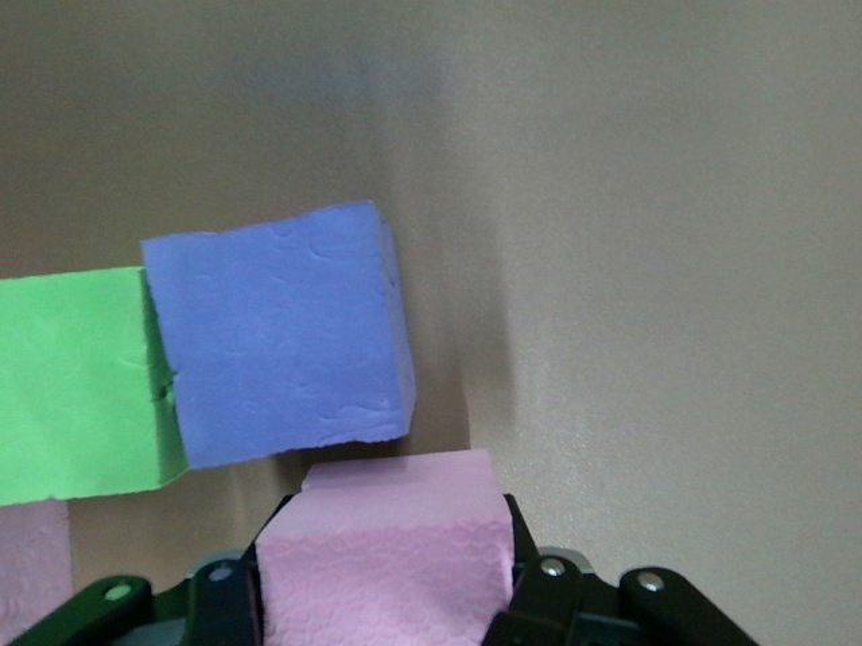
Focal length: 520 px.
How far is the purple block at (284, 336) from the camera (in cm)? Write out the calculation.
Physical size: about 5.7 cm
Edges: (264, 225), (304, 447)
Size in pixels = sqrt((304 - 264)^2 + (447 - 225)^2) = 226 px
Distance from the camera = focal length * physical size / size in pixels = 520 * 5.7 / 226 = 13.1 cm
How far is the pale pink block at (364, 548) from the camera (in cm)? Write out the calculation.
Physical size: about 5.7 cm
Edges: (257, 548), (512, 548)
Size in pixels = 512 - 257 = 255 px
Distance from the camera = focal length * physical size / size in pixels = 520 * 5.7 / 255 = 11.6 cm
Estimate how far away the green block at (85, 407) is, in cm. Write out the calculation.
Physical size: about 5.5 cm
Edges: (73, 274), (94, 494)
Size in pixels = sqrt((94 - 73)^2 + (494 - 274)^2) = 221 px
Distance from the camera = focal length * physical size / size in pixels = 520 * 5.5 / 221 = 12.9 cm
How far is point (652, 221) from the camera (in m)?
0.191
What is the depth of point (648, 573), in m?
0.107
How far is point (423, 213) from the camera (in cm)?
19.1
